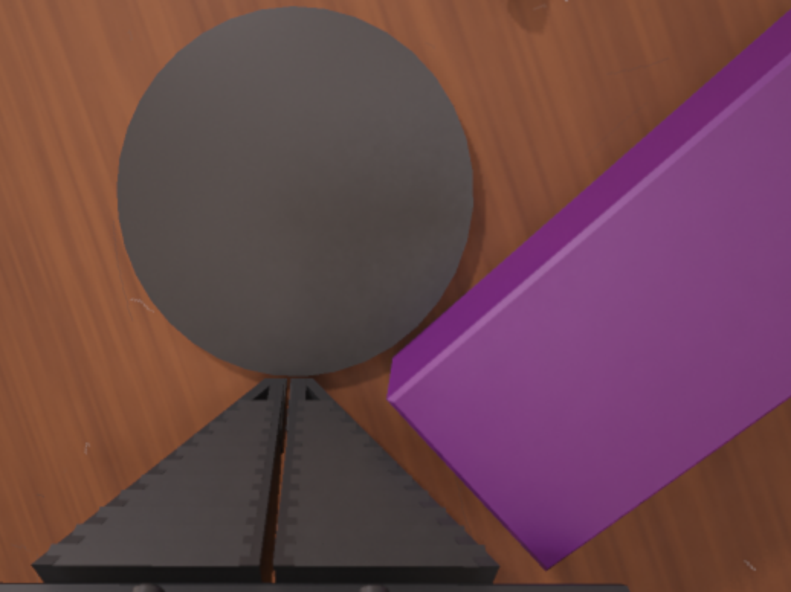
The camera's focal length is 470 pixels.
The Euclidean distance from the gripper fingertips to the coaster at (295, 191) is 51 mm.
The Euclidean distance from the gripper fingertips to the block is 80 mm.
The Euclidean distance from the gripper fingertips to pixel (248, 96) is 76 mm.
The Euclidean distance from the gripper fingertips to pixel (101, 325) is 59 mm.
